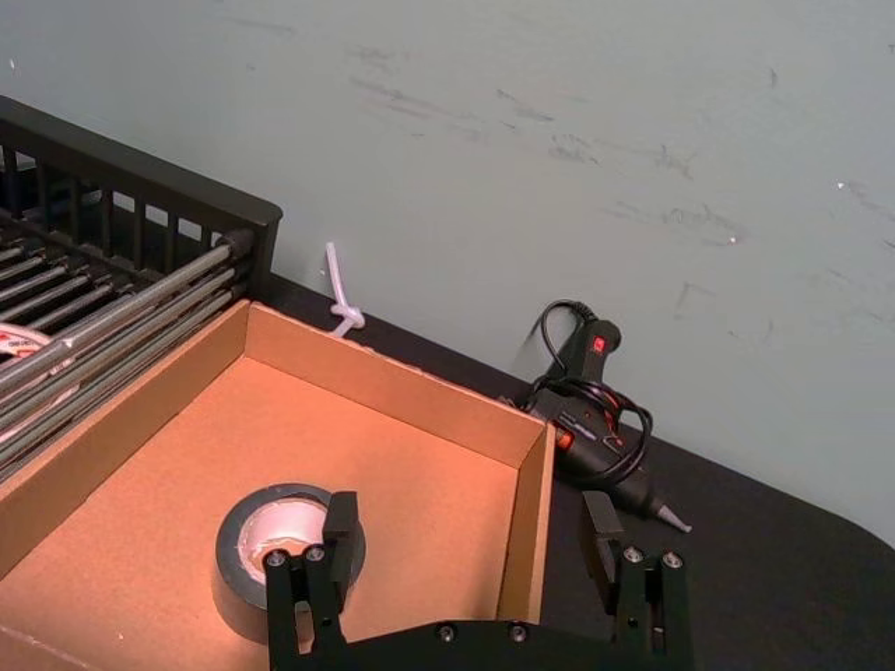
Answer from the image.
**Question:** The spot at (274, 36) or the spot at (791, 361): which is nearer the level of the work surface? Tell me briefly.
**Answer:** The one that's lower is the spot at (791, 361).

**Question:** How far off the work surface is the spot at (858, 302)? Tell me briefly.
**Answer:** The spot at (858, 302) is 14.2 cm above the work surface.

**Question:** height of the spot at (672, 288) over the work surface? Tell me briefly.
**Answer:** Relative to the work surface, the height of the spot at (672, 288) is 10.6 cm.

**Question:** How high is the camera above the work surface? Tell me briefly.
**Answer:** The lens's height over the work surface is 22.6 cm.

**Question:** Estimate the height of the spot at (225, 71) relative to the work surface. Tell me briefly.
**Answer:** The spot at (225, 71) is 13.0 cm above the work surface.

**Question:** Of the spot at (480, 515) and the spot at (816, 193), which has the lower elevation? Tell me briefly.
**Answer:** The one that's lower is the spot at (480, 515).

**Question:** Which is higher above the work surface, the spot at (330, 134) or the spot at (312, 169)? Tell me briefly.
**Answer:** The one that's higher is the spot at (330, 134).

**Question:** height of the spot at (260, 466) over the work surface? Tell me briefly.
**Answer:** The spot at (260, 466) is 0.0 cm above the work surface.

